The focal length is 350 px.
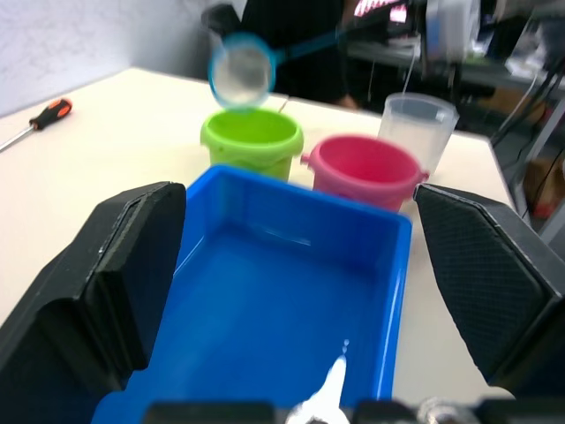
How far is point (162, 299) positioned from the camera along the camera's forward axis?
7.9 centimetres

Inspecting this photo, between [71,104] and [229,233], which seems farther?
[71,104]

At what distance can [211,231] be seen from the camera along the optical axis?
1.151 feet

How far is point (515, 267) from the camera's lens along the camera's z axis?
0.200 feet

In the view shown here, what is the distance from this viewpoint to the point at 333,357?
26.1 cm

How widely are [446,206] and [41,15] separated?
2.647 feet

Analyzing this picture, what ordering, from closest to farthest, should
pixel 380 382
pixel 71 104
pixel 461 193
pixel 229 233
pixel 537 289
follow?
pixel 537 289 → pixel 461 193 → pixel 380 382 → pixel 229 233 → pixel 71 104

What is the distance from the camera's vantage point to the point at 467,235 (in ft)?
0.243

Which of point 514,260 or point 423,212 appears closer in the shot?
point 514,260

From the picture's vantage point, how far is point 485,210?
0.230ft

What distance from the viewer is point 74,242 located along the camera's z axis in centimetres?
6.2

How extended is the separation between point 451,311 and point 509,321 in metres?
0.019

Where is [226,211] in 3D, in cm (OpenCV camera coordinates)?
(-5.7, -0.1, 35.8)

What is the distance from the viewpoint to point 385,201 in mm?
338

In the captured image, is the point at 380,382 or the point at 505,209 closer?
the point at 505,209

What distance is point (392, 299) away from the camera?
0.784ft

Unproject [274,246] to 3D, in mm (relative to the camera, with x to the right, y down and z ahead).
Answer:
(-8, 34, 351)

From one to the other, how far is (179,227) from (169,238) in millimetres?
10

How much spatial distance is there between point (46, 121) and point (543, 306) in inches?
26.80

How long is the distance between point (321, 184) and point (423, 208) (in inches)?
10.54

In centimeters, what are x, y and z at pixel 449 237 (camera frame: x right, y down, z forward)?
(3.9, 0.6, 8.1)

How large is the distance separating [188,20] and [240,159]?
2.433 ft

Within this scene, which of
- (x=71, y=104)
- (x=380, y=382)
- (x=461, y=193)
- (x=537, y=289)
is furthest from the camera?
(x=71, y=104)
